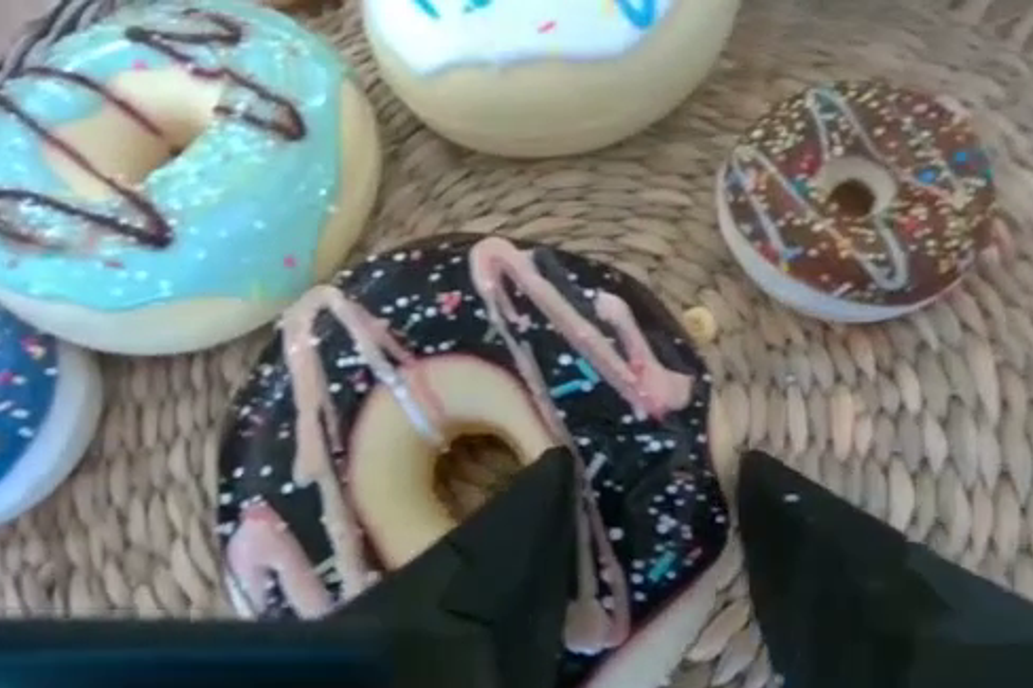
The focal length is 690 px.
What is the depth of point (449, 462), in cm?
10.7
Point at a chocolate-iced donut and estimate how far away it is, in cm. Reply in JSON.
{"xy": [858, 197], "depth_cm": 12.5}
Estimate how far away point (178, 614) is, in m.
0.13
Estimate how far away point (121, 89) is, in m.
0.14
